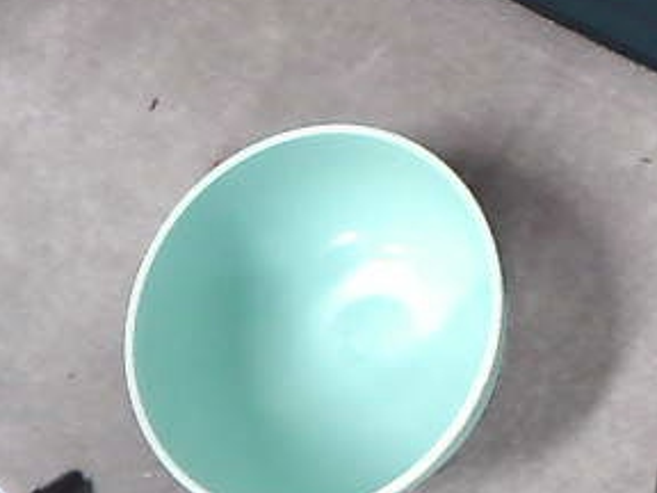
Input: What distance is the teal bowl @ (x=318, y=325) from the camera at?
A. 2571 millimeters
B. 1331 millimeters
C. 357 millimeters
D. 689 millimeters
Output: C. 357 millimeters
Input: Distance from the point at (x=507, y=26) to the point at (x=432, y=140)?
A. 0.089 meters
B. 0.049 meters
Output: B. 0.049 meters
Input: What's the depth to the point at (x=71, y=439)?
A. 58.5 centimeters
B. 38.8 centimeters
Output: B. 38.8 centimeters
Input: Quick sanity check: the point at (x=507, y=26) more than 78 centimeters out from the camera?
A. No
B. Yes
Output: A. No
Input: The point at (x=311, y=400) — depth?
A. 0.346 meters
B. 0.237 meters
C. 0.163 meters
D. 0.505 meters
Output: A. 0.346 meters
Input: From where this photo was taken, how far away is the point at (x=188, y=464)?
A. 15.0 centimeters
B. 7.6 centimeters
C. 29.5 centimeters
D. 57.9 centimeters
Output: C. 29.5 centimeters
